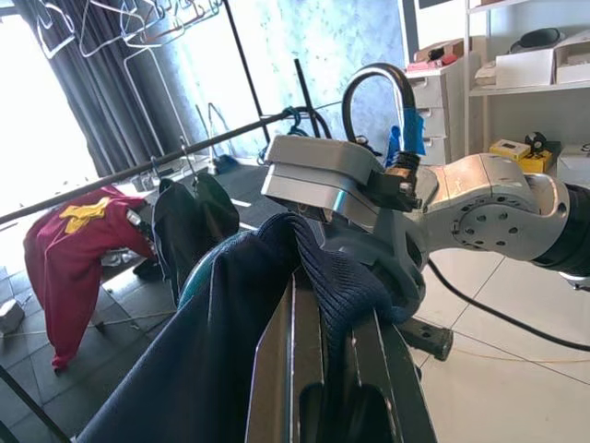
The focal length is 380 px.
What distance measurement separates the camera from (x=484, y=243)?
26.9 centimetres

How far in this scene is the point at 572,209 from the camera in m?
0.251

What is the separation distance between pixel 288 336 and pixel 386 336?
1.9cm

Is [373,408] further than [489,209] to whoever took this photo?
No

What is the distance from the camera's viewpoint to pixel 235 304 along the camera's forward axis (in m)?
0.097

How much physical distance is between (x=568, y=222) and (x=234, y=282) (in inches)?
9.88

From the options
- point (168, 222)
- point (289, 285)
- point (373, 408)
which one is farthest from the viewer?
point (168, 222)

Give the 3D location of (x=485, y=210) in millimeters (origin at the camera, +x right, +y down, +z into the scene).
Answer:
(126, -7, 252)

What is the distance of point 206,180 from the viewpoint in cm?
95.2

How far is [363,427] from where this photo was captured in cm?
6.2

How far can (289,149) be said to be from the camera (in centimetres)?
15.4

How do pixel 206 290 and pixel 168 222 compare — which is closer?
pixel 206 290

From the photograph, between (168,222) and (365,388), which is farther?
(168,222)

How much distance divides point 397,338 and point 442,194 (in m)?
0.208

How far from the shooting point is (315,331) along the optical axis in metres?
0.071

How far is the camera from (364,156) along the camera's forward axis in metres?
0.147

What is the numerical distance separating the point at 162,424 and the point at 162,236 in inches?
33.65

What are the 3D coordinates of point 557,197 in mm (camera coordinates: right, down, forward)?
(175, -16, 252)

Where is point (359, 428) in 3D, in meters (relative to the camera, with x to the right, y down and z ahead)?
(0.010, 0.034, 0.062)

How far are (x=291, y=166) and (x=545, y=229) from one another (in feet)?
0.653

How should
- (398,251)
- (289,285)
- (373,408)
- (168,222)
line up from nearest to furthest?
(373,408) → (289,285) → (398,251) → (168,222)

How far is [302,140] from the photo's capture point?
0.151 m
